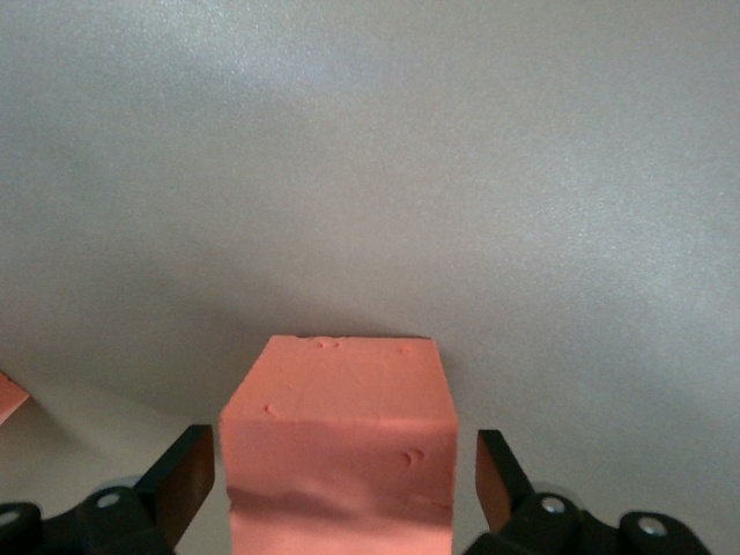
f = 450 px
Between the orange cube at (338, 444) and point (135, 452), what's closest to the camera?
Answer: I'd say the orange cube at (338, 444).
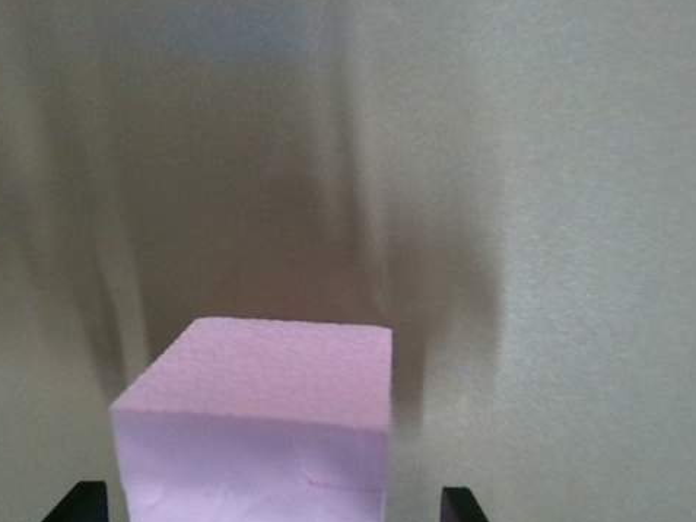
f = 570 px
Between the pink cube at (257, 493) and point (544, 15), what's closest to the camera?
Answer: I'd say the pink cube at (257, 493).
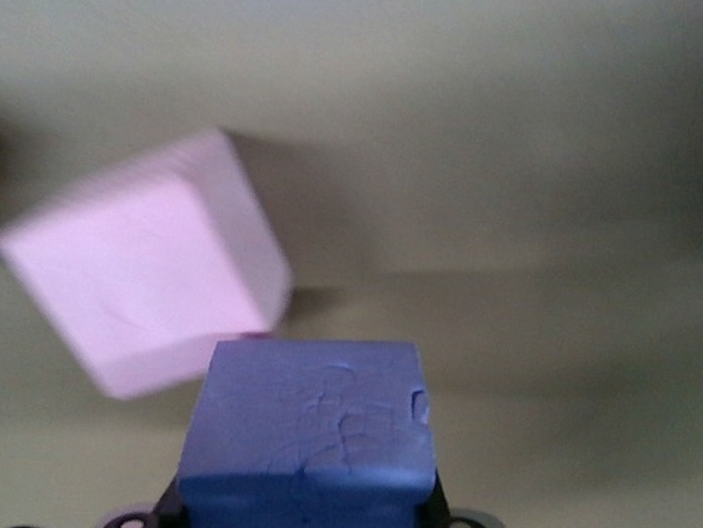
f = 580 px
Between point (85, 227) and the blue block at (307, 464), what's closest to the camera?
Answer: I'd say the blue block at (307, 464).
